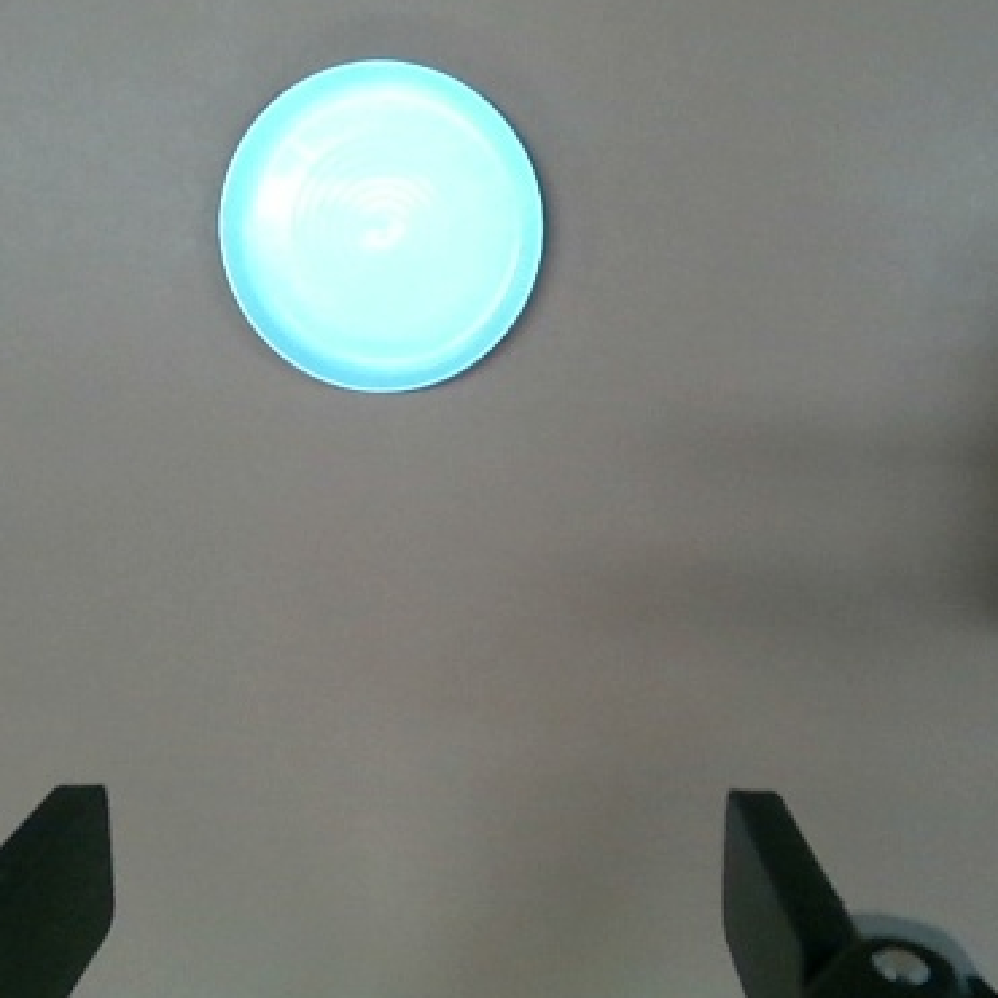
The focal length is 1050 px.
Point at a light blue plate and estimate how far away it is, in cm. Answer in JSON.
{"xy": [383, 224], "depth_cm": 59.7}
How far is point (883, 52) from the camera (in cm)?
58.0
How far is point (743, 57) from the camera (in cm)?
58.4
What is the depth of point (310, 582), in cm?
64.6
